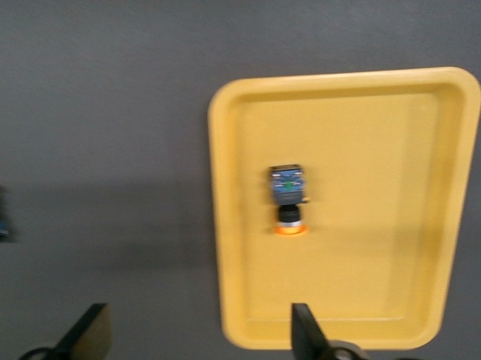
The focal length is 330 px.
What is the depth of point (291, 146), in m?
0.363
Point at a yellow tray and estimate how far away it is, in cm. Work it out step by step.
Pixel: (381, 140)
Opposite edges: (215, 220), (462, 205)
Apparent span = √((462 − 215)² + (220 − 205)²) = 247 px
True span ≈ 26.7 cm
Depth = focal length × true span / apparent span = 330 × 26.7 / 247 = 35.7 cm
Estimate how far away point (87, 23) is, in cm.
34.2
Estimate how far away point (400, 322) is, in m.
0.420
